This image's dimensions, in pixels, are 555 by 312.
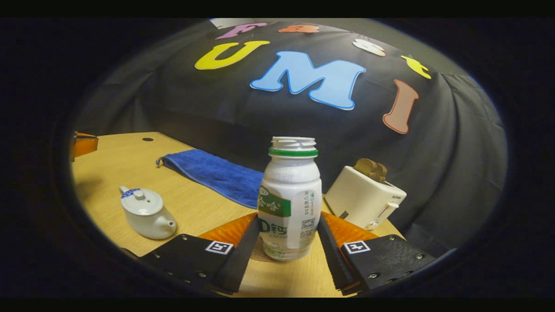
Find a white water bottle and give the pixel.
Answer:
(290, 198)

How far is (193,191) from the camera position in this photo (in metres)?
0.288

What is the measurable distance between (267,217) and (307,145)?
7.4cm

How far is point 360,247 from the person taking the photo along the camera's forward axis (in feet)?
0.207

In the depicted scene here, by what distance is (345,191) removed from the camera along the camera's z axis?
1.225ft

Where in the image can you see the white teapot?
(146, 213)

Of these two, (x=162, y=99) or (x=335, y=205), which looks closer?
(x=335, y=205)

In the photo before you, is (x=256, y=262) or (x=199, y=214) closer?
(x=256, y=262)

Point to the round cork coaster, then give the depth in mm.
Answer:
(256, 256), 167 mm

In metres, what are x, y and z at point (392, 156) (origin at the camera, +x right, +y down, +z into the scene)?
(0.418, -0.011, 0.430)

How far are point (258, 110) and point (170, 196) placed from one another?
430 mm

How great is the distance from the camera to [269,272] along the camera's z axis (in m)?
0.143

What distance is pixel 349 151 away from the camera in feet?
1.549

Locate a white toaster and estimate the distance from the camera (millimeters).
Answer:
(362, 197), 292 millimeters

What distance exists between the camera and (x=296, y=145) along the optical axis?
0.109 m

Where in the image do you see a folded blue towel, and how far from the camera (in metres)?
(215, 174), 0.376 metres

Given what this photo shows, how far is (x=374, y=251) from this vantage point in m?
0.056

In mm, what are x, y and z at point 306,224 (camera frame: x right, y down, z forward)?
(24, 64, 112)

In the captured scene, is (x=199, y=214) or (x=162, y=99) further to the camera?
(x=162, y=99)

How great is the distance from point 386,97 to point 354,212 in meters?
0.465

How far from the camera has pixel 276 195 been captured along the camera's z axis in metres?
0.107

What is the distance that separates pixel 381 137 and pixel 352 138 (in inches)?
4.41
